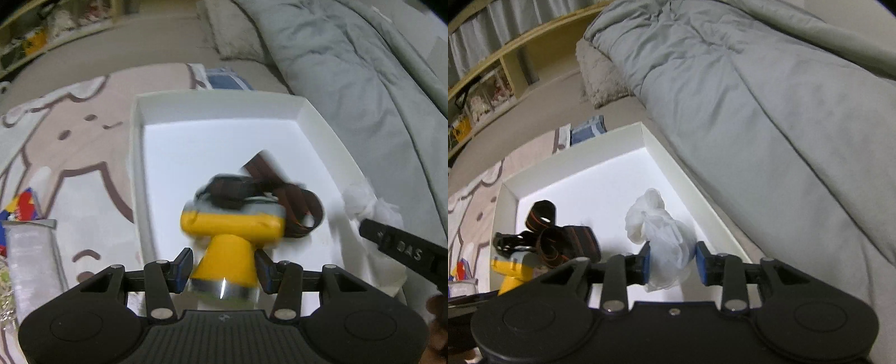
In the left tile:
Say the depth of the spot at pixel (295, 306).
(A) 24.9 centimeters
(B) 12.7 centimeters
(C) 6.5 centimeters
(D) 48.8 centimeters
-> C
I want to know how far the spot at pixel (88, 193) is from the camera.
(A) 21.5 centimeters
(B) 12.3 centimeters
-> A
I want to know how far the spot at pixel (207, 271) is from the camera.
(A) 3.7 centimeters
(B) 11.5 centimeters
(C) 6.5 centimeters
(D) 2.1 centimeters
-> B
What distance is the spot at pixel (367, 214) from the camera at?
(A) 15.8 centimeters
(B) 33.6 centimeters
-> A
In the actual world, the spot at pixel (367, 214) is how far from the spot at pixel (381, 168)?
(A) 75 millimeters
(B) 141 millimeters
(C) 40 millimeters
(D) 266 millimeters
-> B
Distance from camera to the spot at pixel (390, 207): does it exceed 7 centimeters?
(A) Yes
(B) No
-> A
